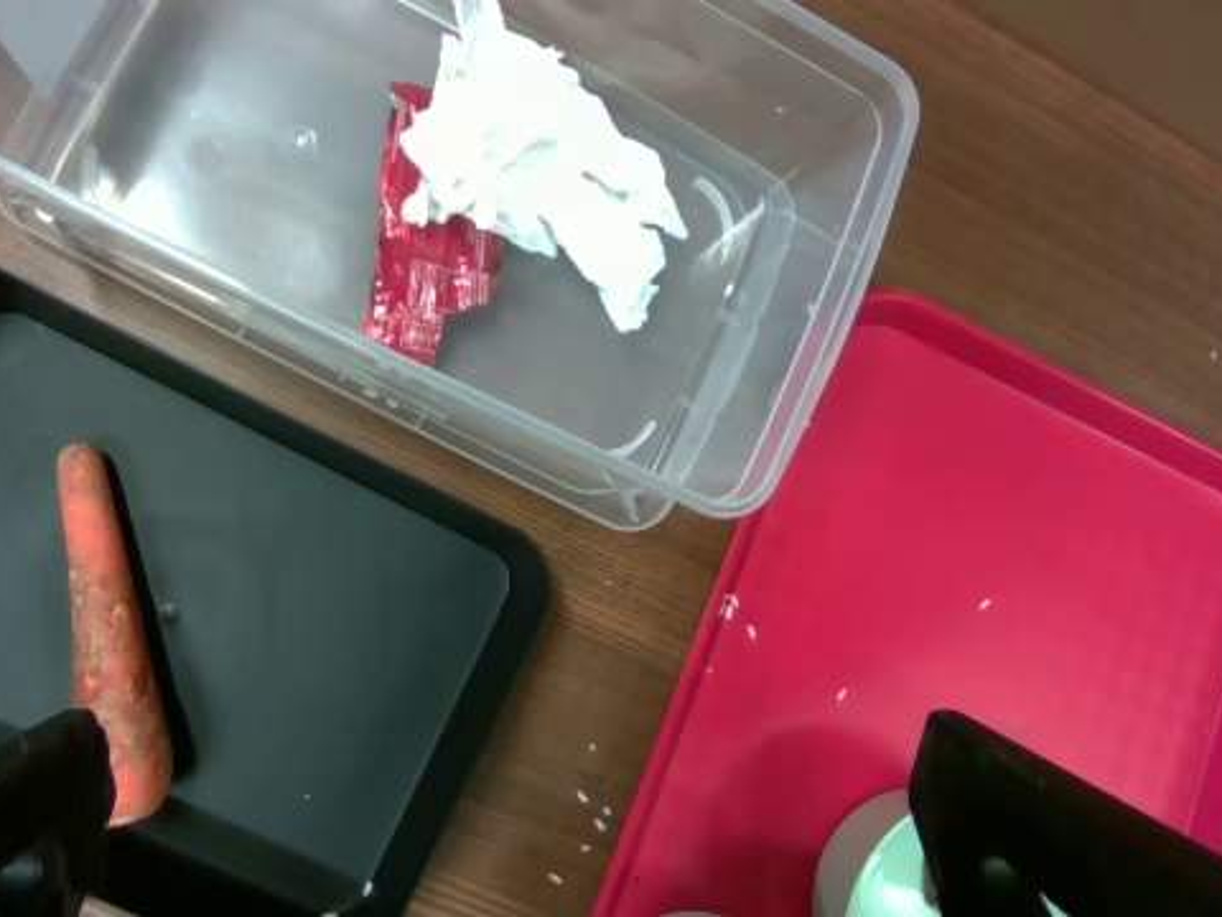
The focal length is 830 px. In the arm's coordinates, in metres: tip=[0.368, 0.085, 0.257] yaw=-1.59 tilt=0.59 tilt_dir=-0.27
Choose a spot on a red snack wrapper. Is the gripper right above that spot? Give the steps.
Red snack wrapper: pixel (434, 258)
Going straight down, the gripper lands at: (414, 607)
Error right in the image ≈ 0.004 m
Error up in the image ≈ 0.146 m
Image right, in the arm's axes = (cos(yaw), sin(yaw)) = (cos(-1.59), sin(-1.59)) = (-0.019, -1.000)
Image up, in the arm's axes = (-sin(yaw), cos(yaw)) = (1.000, -0.019)
Move = error right × image right + error up × image up = 0.004 × (-0.019, -1.000) + 0.146 × (1.000, -0.019) = (0.146, -0.007) m
New position = tip + move = (0.368, 0.085) + (0.146, -0.007) = (0.514, 0.078) m
Distance to move = √(0.146² + (-0.007)²) = 0.146 m
Lined up (within 0.02 m)? 0.146 ≥ 0.02, so no
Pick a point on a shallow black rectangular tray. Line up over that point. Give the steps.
Shallow black rectangular tray: pixel (350, 594)
Going straight down, the gripper lands at: (414, 607)
Error right in the image ≈ -0.027 m
Error up in the image ≈ 0.005 m
Image right, in the arm's axes = (cos(yaw), sin(yaw)) = (cos(-1.59), sin(-1.59)) = (-0.019, -1.000)
Image up, in the arm's axes = (-sin(yaw), cos(yaw)) = (1.000, -0.019)
Move = error right × image right + error up × image up = -0.027 × (-0.019, -1.000) + 0.005 × (1.000, -0.019) = (0.006, 0.027) m
New position = tip + move = (0.368, 0.085) + (0.006, 0.027) = (0.374, 0.112) m
Distance to move = √(0.006² + 0.027²) = 0.028 m
Lined up before moving (within 0.02 m)? 0.028 ≥ 0.02, so no
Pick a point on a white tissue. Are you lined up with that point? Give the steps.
White tissue: pixel (525, 156)
Going straight down, the gripper lands at: (414, 607)
Error right in the image ≈ 0.039 m
Error up in the image ≈ 0.187 m
Image right, in the arm's axes = (cos(yaw), sin(yaw)) = (cos(-1.59), sin(-1.59)) = (-0.019, -1.000)
Image up, in the arm's axes = (-sin(yaw), cos(yaw)) = (1.000, -0.019)
Move = error right × image right + error up × image up = 0.039 × (-0.019, -1.000) + 0.187 × (1.000, -0.019) = (0.186, -0.043) m
New position = tip + move = (0.368, 0.085) + (0.186, -0.043) = (0.554, 0.042) m
Distance to move = √(0.186² + (-0.043)²) = 0.191 m
Lined up (within 0.02 m)? 0.191 ≥ 0.02, so no
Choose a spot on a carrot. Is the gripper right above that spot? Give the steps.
Carrot: pixel (118, 691)
Going straight down, the gripper lands at: (414, 607)
Error right in the image ≈ -0.111 m
Error up in the image ≈ -0.029 m
Image right, in the arm's axes = (cos(yaw), sin(yaw)) = (cos(-1.59), sin(-1.59)) = (-0.019, -1.000)
Image up, in the arm's axes = (-sin(yaw), cos(yaw)) = (1.000, -0.019)
Move = error right × image right + error up × image up = -0.111 × (-0.019, -1.000) + (-0.029) × (1.000, -0.019) = (-0.027, 0.112) m
New position = tip + move = (0.368, 0.085) + (-0.027, 0.112) = (0.341, 0.197) m
Distance to move = √((-0.027)² + 0.112²) = 0.115 m
Lined up (within 0.02 m)? 0.115 ≥ 0.02, so no
